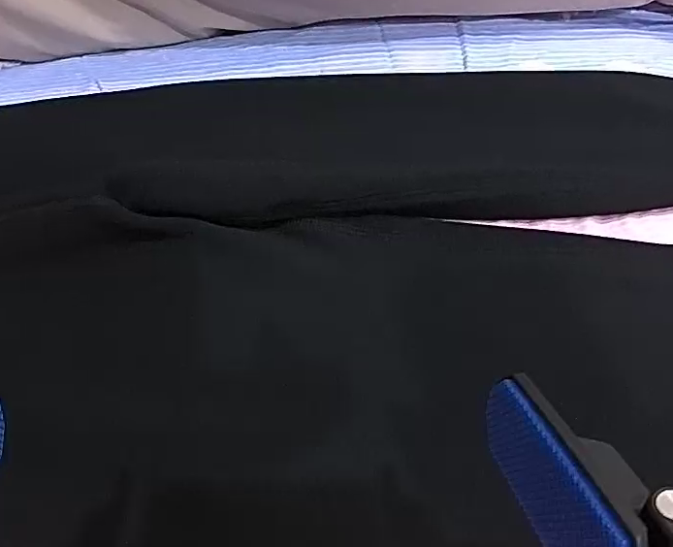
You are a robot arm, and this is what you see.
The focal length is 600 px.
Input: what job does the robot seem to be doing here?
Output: handling clothes, maybe folding or sorting
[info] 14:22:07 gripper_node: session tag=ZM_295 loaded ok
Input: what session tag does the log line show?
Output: ZM_295
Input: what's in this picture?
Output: a large piece of black fabric, maybe a pair of pants, is spread out with striped light blue and beige cloth behind it and a blue-padded gripper finger at the lower right.
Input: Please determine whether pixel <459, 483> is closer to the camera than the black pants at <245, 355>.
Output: yes
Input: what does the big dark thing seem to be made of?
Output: it looks like it's made of soft fabric.
